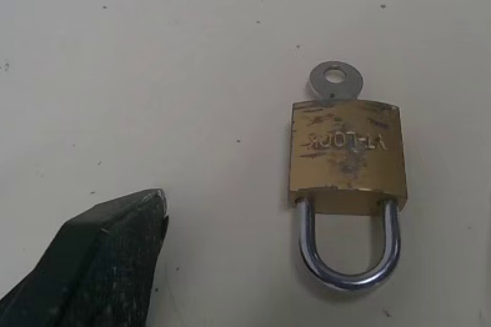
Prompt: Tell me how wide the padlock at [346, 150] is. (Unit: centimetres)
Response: 2.3 centimetres

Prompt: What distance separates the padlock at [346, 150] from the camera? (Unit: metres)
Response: 0.099 metres

